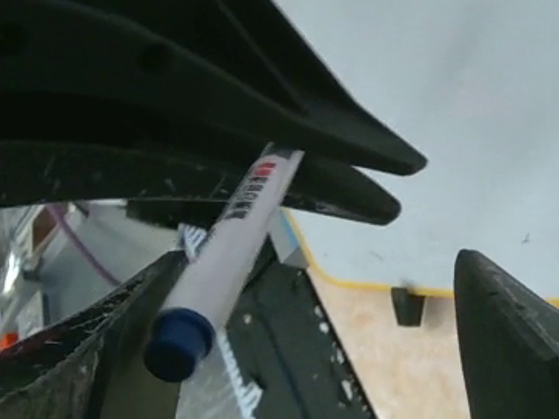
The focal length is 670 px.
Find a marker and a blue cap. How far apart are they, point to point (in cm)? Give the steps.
Marker: pixel (204, 294), depth ~ 11.6 cm
Blue cap: pixel (180, 341), depth ~ 10.9 cm
Offset in the image plane ~ 0.7 cm
Depth offset = 11.6 - 10.9 = 0.7 cm
Distance = sqrt(offset in the image plane**2 + depth offset**2) = sqrt(0.7**2 + 0.7**2) = 1.0 cm
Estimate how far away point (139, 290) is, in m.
0.112
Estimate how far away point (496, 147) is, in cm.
38.6
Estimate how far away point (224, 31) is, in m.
0.186
